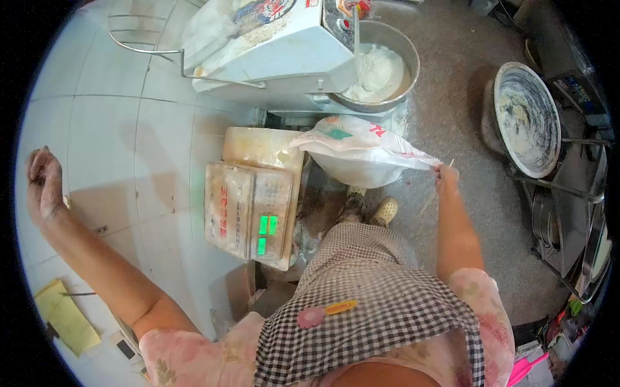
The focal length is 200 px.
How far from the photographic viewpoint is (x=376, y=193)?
115.7 centimetres

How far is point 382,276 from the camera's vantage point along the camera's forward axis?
0.266m

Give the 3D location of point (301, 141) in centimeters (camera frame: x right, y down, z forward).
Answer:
(-4.5, -15.2, 55.2)

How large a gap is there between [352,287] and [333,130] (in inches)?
22.56

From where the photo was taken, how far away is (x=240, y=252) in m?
0.644

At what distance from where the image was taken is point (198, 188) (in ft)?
2.391

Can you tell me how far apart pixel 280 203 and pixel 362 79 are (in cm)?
60.3

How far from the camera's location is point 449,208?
1.181 feet

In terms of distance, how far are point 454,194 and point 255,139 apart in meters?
0.666

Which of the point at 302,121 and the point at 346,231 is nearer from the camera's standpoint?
the point at 346,231

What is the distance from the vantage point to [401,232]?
3.800ft

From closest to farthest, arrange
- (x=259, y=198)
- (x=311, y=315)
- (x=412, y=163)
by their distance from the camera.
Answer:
(x=311, y=315), (x=412, y=163), (x=259, y=198)

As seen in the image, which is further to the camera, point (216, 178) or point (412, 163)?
point (216, 178)

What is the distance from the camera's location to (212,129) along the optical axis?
0.720m

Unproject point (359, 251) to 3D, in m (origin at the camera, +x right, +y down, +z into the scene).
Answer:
(0.132, 0.180, 0.601)

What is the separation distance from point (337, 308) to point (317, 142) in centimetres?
44.1

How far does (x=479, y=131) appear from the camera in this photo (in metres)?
0.877

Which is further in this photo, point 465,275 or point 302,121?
point 302,121

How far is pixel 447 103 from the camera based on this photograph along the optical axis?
918mm

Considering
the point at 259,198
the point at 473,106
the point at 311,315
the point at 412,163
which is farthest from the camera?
the point at 473,106

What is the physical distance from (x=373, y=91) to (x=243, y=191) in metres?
0.640

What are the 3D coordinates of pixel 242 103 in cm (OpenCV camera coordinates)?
(-35.9, -44.1, 83.3)

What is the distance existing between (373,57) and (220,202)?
85.7cm
